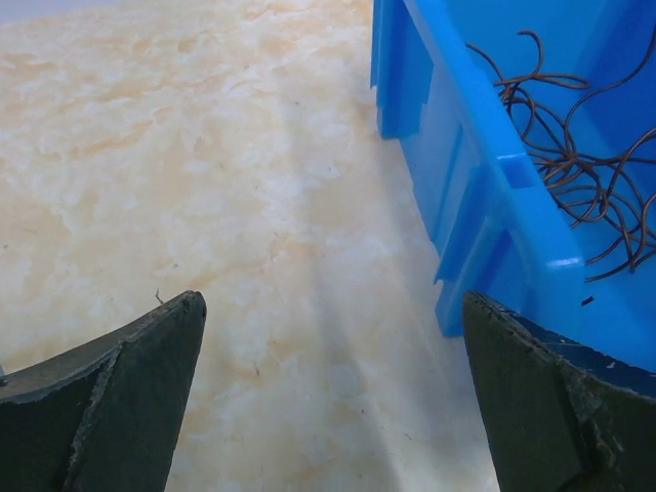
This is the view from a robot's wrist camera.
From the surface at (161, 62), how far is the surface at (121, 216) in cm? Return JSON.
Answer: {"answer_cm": 15.2}
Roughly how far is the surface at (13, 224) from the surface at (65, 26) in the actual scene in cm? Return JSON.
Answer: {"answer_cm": 21.7}
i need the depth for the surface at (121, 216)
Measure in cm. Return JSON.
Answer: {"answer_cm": 26.6}
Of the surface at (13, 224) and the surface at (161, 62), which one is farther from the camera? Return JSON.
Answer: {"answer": "surface at (161, 62)"}
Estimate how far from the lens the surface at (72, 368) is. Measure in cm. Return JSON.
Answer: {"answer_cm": 8.4}
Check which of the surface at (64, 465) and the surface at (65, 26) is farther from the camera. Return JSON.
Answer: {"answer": "surface at (65, 26)"}
